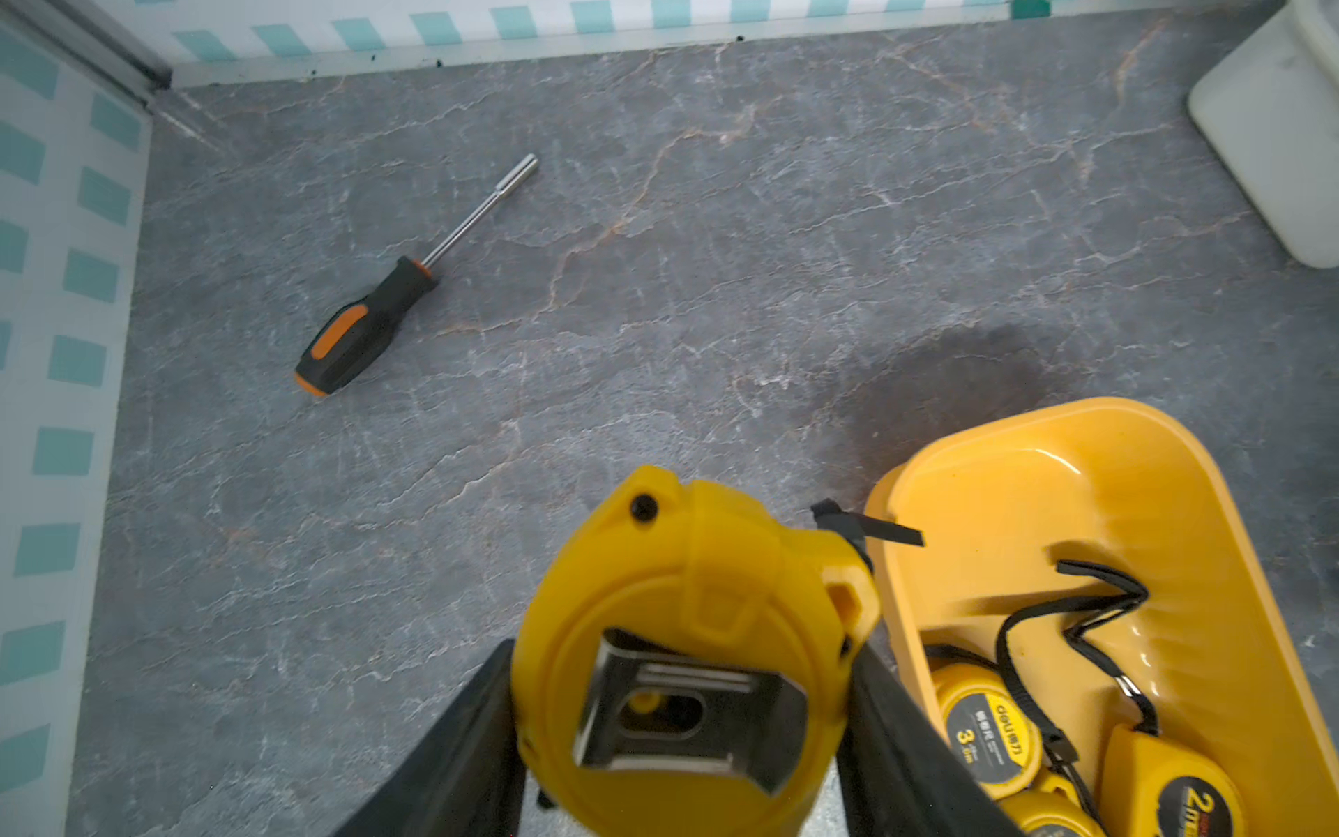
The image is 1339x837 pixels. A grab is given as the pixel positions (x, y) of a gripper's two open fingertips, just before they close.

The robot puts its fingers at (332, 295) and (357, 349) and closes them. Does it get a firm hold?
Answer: No

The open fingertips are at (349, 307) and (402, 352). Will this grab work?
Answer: Yes

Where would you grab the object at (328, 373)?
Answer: [[338, 301], [407, 367]]

